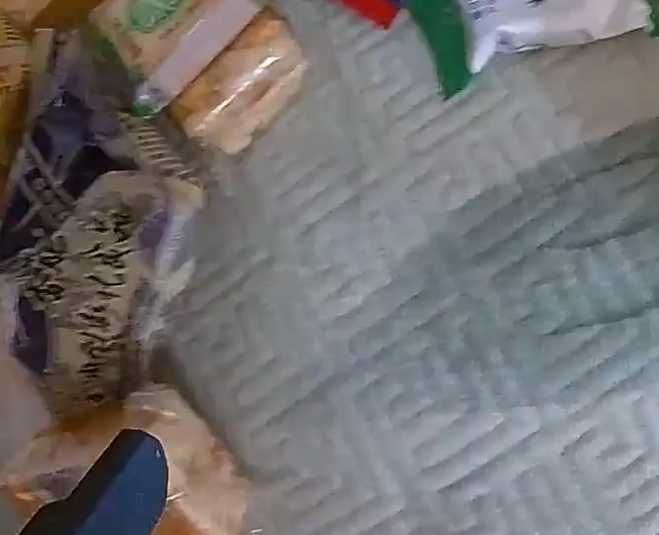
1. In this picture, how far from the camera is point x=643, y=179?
approx. 7.2 in
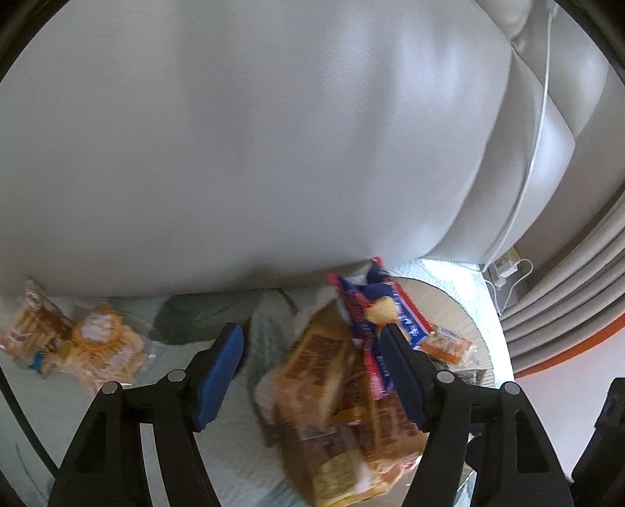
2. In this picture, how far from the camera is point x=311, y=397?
approx. 6.3 in
